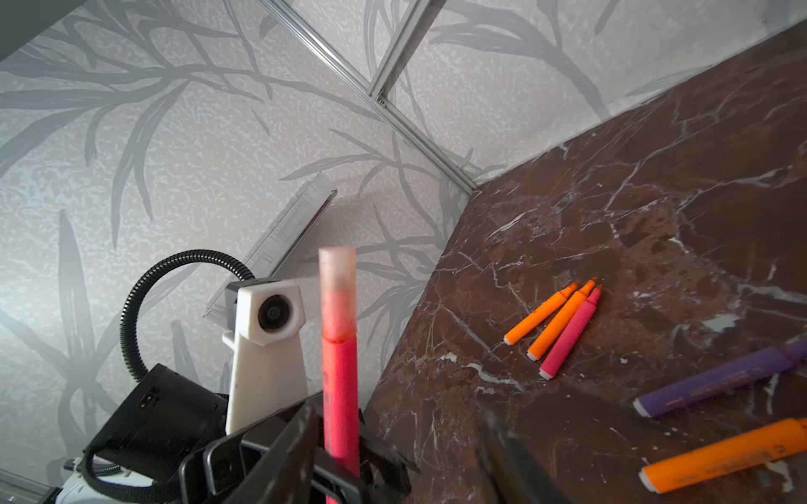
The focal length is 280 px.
left or right the purple pen located at x=676, y=392 - Right.
gripper advance to level with the purple pen located at x=676, y=392 - 0.094 meters.
gap fingertips the orange pen located at x=553, y=303 - 0.354 meters.
